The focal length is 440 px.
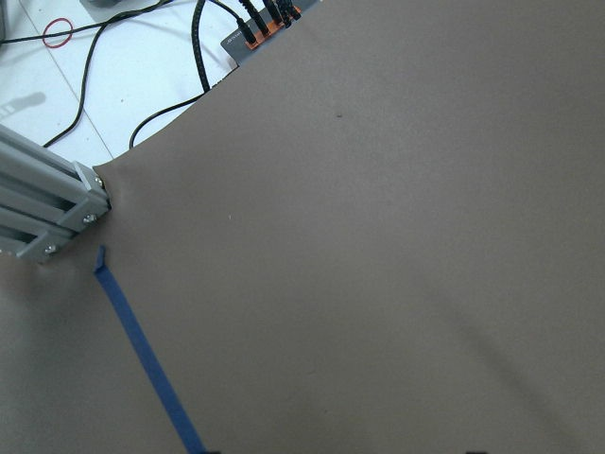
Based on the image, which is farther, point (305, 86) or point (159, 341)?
point (305, 86)

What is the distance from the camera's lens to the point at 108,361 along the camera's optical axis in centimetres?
27.2

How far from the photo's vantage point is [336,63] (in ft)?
0.955

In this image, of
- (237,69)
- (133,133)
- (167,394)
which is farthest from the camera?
(133,133)

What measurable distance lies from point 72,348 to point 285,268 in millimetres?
149

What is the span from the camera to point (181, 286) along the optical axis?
0.901 feet

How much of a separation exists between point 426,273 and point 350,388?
0.075 m

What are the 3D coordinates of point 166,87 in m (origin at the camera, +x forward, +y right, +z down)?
(0.450, -0.141, -0.142)

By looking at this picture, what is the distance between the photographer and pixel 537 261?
0.757ft

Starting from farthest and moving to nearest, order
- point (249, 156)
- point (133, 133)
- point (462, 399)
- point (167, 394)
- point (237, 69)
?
1. point (133, 133)
2. point (237, 69)
3. point (249, 156)
4. point (167, 394)
5. point (462, 399)

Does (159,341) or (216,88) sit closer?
(159,341)

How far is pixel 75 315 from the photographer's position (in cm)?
28.6

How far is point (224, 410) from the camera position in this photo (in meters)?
0.248

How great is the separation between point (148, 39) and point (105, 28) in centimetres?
6.3

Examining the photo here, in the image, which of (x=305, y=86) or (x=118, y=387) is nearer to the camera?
(x=118, y=387)

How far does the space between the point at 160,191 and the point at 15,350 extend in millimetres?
142

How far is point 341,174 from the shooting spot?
10.62 inches

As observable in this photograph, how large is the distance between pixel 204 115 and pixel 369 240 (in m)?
0.145

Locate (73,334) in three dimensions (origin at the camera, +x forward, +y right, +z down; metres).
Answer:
(0.283, -0.149, 0.070)

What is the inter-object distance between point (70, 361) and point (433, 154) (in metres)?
0.261

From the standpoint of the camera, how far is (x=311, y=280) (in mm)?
256

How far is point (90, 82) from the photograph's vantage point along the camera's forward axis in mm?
476

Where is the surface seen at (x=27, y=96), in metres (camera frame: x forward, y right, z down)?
(0.493, -0.312, -0.146)
